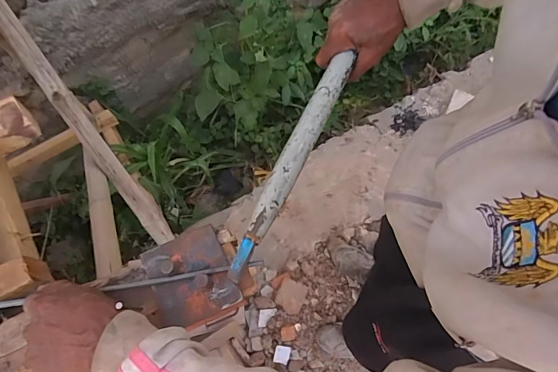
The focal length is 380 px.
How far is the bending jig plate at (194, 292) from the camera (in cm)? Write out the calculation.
Endpoints: (139, 294), (227, 252)
Real span ~ 10.8 cm
Span in the image = sqrt((227 - 139)**2 + (294 - 252)**2) = 98 px
Distance = focal length * real span / span in the image = 380 * 10.8 / 98 = 41.9 cm
